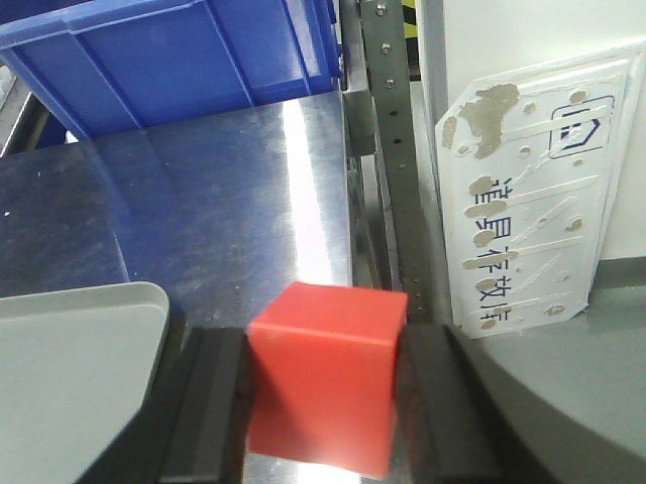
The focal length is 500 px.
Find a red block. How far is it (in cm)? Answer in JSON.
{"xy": [324, 342], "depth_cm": 10.6}
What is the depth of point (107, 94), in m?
0.532
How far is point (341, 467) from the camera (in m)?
0.119
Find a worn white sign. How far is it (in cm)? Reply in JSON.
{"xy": [532, 140], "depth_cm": 80.5}
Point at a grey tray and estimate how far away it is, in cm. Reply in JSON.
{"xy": [82, 348], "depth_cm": 36.4}
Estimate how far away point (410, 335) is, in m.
0.111
